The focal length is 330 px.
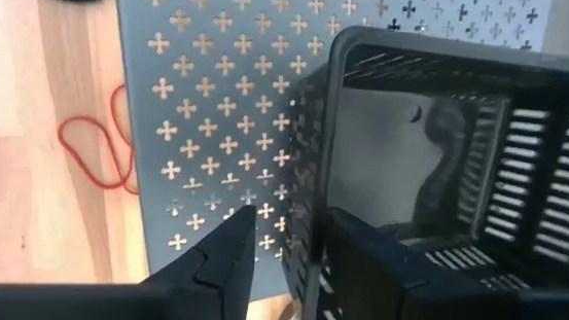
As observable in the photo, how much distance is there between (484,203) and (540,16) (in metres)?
0.102

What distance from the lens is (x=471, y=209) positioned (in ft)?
0.638

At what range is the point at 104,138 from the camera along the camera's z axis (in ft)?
0.788

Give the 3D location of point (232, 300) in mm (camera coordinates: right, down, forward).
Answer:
(-11, 29, 67)

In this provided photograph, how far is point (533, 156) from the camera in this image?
0.566 feet

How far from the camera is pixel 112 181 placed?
0.250 metres

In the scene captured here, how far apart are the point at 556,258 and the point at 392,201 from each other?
0.248 ft

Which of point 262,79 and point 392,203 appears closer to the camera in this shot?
point 262,79

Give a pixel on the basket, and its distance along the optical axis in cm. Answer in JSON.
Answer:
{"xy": [516, 181], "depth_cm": 18.1}

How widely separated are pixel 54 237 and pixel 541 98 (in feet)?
1.056

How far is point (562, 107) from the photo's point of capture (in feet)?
0.520

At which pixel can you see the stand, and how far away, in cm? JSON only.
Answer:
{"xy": [228, 109], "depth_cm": 13.2}

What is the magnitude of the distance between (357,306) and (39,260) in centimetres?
26.6

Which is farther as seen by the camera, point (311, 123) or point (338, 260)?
point (311, 123)

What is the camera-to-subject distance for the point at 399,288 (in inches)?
2.43

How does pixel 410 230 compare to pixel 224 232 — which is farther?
pixel 410 230

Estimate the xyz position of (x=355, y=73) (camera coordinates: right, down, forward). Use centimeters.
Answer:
(2.7, -3.3, 13.0)

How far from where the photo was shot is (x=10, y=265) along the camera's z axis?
23.6 centimetres

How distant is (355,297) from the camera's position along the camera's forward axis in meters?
0.082
